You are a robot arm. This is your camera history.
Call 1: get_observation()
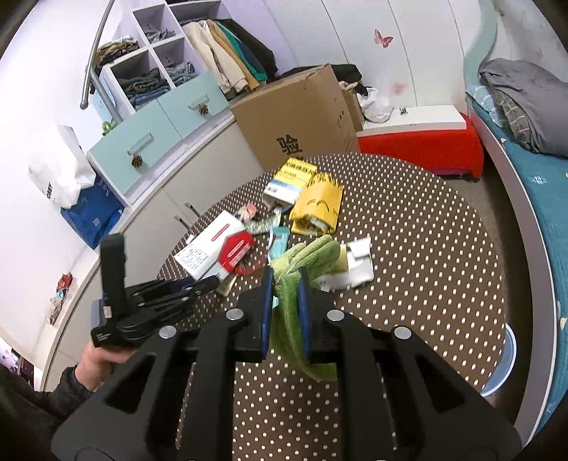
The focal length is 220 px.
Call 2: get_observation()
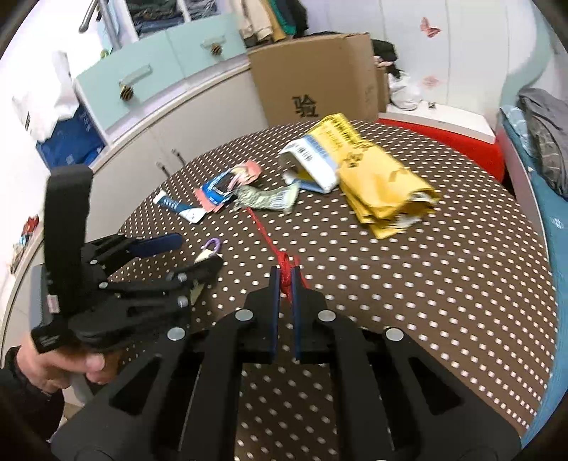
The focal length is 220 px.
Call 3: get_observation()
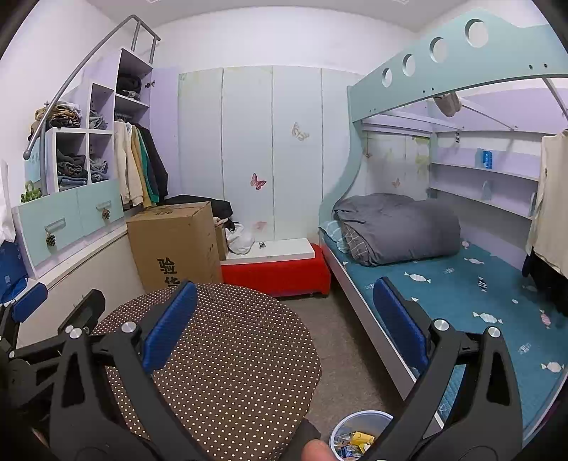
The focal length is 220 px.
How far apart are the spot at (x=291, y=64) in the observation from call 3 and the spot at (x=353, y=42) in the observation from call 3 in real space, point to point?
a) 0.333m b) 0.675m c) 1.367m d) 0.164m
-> b) 0.675m
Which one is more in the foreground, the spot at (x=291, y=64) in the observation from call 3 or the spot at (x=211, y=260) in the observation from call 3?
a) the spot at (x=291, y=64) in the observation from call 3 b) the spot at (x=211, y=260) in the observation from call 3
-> b) the spot at (x=211, y=260) in the observation from call 3
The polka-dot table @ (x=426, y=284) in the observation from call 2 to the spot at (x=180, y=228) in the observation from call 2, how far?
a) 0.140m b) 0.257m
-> b) 0.257m
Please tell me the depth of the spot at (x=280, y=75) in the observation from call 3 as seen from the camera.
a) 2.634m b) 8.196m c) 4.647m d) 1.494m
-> d) 1.494m
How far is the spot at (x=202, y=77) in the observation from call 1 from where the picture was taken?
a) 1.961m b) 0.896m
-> b) 0.896m
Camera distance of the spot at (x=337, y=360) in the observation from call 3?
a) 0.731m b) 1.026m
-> b) 1.026m
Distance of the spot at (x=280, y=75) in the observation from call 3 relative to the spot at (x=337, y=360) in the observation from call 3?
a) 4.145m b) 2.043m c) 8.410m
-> b) 2.043m
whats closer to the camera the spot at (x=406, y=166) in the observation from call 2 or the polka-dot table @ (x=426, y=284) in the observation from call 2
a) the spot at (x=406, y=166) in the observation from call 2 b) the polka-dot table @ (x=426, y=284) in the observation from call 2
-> b) the polka-dot table @ (x=426, y=284) in the observation from call 2
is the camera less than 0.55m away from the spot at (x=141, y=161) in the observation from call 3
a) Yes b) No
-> b) No
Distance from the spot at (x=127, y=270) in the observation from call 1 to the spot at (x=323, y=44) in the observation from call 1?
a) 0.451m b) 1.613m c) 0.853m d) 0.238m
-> b) 1.613m
